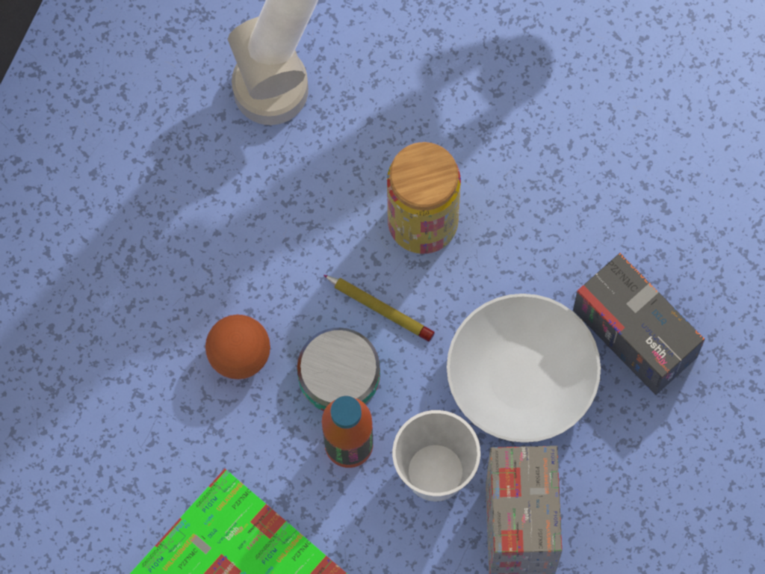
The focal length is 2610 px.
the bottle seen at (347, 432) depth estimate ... 2.56m
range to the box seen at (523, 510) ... 2.49m
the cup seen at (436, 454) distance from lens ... 2.67m
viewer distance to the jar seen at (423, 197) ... 2.59m
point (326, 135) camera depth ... 2.77m
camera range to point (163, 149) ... 2.77m
